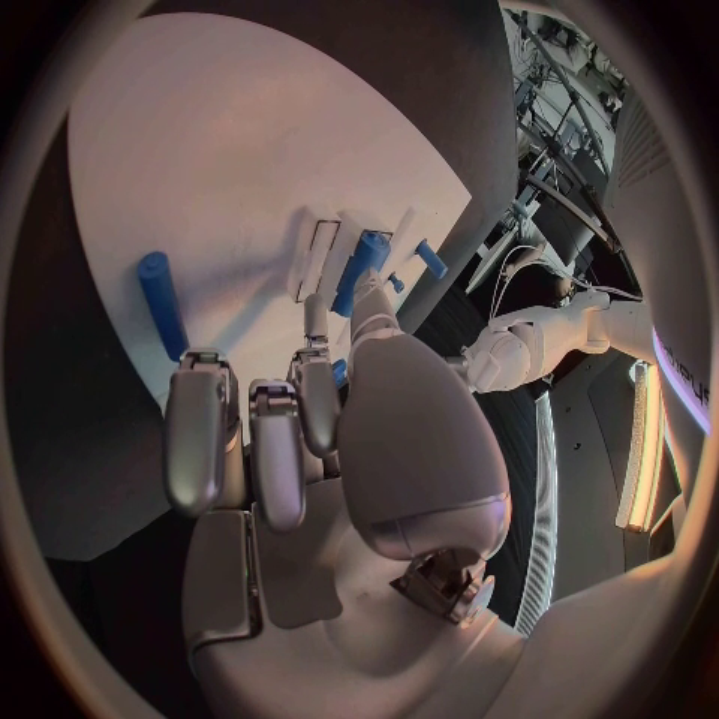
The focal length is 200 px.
Quick one: depth of the point at [234, 180]? Tell me briefly. Answer: Maybe 6.6 cm.
What distance is the point at [312, 237] from the camera at? Tell me briefly. Answer: Around 10.7 cm.
What distance is the point at [499, 250] from the camera at? Tell me briefly. Answer: Roughly 123.3 cm from the viewpoint.
Which is closest to the camera between the point at [268, 152] and the point at [490, 399]? Answer in a sentence. Answer: The point at [268, 152] is nearer.
Compute the depth of the point at [376, 258] in camera coordinates. Tell me briefly. Answer: 13.2 cm.
please estimate depth for the point at [250, 252]
Answer in a sentence. Answer: It's 9.8 cm away.
Tell me how far it is between the point at [499, 250] and the point at [234, 180]. Tell me briefly. Answer: About 176.9 cm.
How far is the point at [250, 252] located from the point at [490, 399]? Tell me briefly. Answer: approx 193.3 cm
